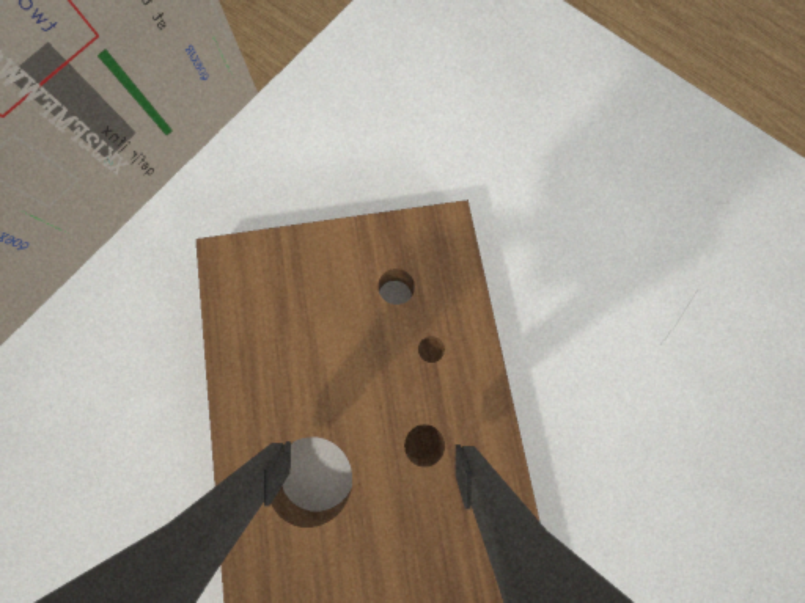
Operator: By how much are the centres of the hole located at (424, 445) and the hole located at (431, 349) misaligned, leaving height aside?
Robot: 42 millimeters
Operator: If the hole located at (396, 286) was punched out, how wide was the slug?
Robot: 18 millimeters
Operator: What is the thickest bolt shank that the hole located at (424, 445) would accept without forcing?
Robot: 18 millimeters
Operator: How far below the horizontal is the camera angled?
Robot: 78°
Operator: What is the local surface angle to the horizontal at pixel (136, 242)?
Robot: 0°
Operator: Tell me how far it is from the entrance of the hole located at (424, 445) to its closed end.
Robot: 20 millimeters
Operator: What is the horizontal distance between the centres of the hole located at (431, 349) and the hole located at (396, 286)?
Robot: 34 millimeters
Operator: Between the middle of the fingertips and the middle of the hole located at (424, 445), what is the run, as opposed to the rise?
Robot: 22 millimeters
